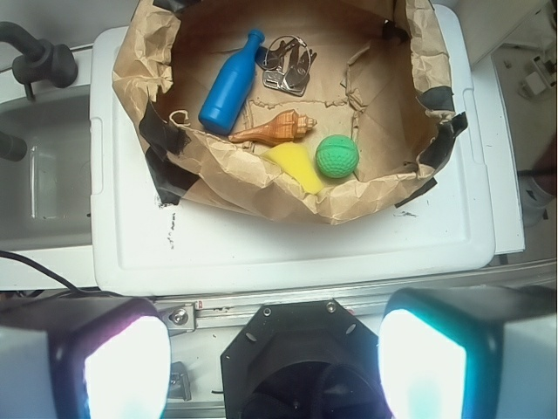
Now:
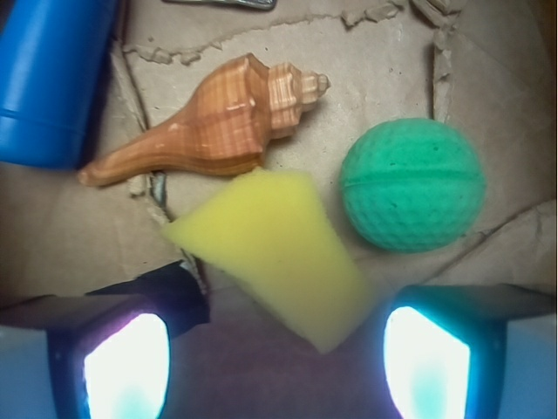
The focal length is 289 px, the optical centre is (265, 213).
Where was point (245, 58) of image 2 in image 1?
[292, 110]
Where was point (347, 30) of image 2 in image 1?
[326, 107]
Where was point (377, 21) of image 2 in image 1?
[337, 106]
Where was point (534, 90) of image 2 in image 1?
[392, 135]
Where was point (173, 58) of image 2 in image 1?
[265, 106]
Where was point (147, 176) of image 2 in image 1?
[250, 142]
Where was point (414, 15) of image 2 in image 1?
[350, 105]
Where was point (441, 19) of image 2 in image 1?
[359, 108]
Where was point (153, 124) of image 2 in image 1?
[254, 126]
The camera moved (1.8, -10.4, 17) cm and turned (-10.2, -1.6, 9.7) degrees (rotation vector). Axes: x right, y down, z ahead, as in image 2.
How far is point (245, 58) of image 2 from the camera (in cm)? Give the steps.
Match in image 1: (292, 110)
Lens distortion: small
Corrected for the turn = (292, 110) rotated by (10.2, 1.6, -9.7) degrees = (279, 43)
Shift in x = 279 - 245 = 34 px
Pixels from centre = 279 - 265 = 14 px
Depth = (focal length · move right - pixels from centre · move ahead) / shift = (289 · 1.8 - 14 · 17) / 34 = (520.2 - 238) / 34 = 282.2 / 34 = 8.3 cm
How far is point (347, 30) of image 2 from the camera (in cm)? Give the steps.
Match in image 1: (326, 107)
Lens distortion: too large to triangulate
Depth ≈ 9.8 cm
